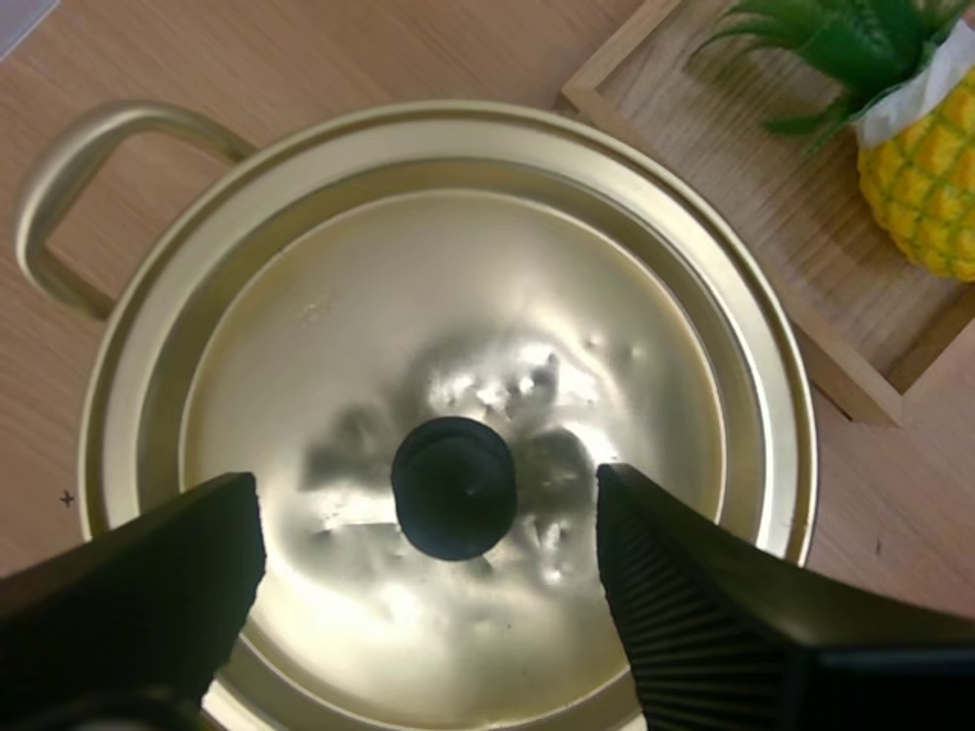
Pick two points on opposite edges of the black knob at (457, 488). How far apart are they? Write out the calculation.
True size ~ 2.3 cm
Opposite edges: (394, 497), (515, 480)
Size in pixels = sqrt((515 - 394)**2 + (497 - 480)**2) = 122 px
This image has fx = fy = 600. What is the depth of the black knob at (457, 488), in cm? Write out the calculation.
Distance = focal length * true size / size in pixels = 600 * 2.3 / 122 = 11.3 cm
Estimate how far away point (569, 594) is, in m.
0.137
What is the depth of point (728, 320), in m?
0.140
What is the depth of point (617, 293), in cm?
13.9
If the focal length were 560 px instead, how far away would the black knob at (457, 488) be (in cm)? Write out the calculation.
Distance = focal length * true size / size in pixels = 560 * 2.3 / 122 = 10.6 cm
